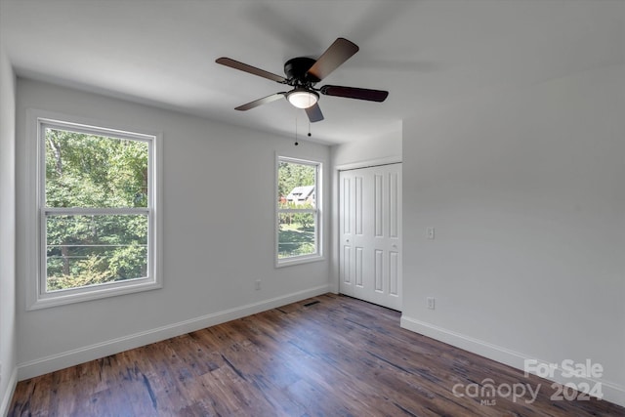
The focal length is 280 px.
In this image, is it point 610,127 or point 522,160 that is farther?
point 522,160

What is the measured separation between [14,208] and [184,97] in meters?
1.59

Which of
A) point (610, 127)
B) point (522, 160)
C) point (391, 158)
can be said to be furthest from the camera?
point (391, 158)

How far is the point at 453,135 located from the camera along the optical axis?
2848mm

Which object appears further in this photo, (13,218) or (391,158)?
(391,158)

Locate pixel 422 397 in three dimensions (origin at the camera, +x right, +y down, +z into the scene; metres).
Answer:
(0.81, 1.39, 2.05)

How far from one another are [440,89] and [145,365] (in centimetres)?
358

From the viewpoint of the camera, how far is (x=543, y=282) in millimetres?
2314

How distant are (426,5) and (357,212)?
301cm

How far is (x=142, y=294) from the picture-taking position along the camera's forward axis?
283 centimetres

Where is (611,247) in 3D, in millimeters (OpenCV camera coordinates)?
(2172, 284, 2025)

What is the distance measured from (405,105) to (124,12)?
7.84ft

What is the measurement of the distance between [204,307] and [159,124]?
2.09 metres

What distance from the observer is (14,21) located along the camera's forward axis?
1586 millimetres

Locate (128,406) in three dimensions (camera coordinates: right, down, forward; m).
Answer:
(-1.29, 1.39, 1.96)

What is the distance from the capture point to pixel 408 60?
1.99m

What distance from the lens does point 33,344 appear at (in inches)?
90.0

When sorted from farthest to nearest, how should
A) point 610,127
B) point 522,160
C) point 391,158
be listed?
point 391,158, point 522,160, point 610,127

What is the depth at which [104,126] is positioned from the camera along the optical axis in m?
2.62

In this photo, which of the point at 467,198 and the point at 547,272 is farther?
the point at 467,198

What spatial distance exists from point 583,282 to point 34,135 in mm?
4507

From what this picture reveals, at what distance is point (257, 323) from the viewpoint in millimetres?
3354

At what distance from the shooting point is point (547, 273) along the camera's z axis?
7.53 feet
